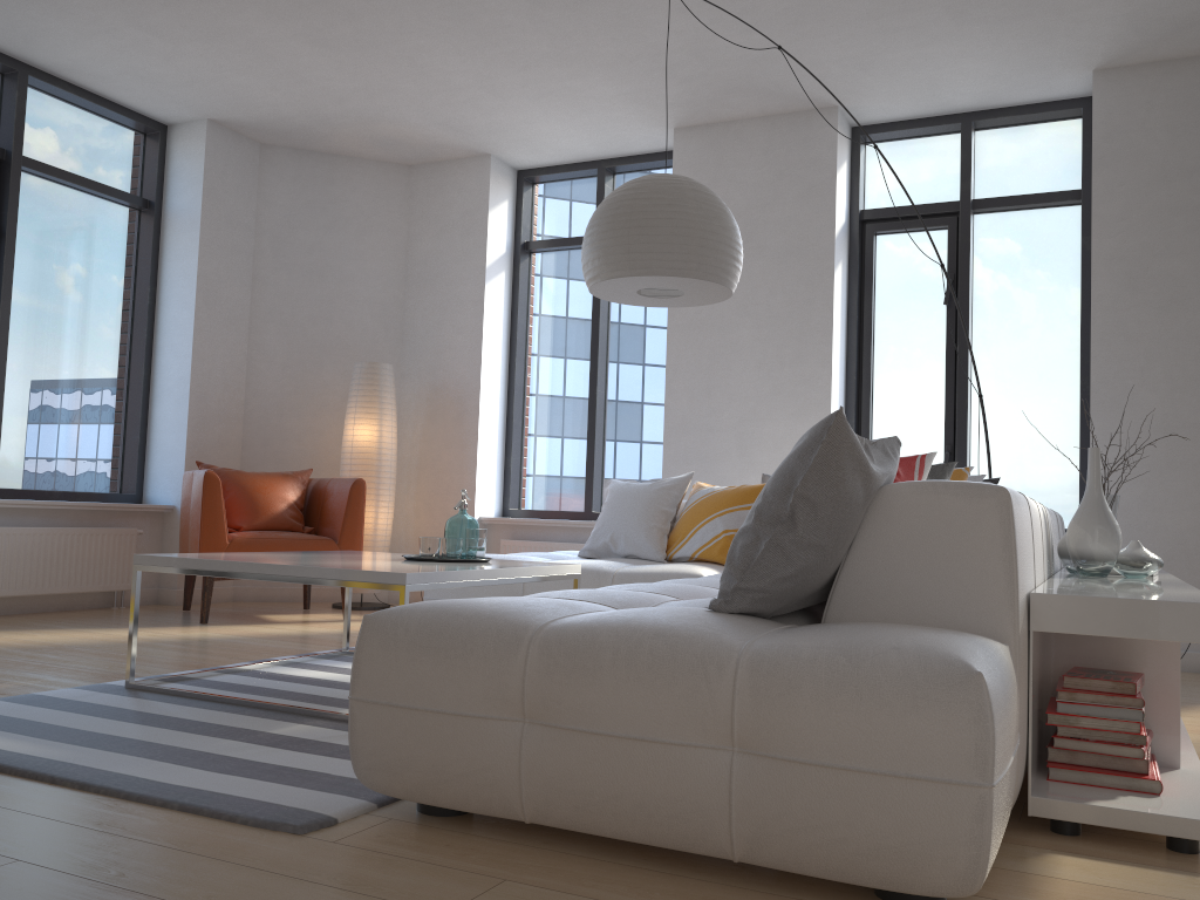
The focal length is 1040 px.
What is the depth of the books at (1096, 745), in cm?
239.8
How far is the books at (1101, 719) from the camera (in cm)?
241.7
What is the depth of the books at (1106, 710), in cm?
241.4
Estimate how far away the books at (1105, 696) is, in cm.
241.6
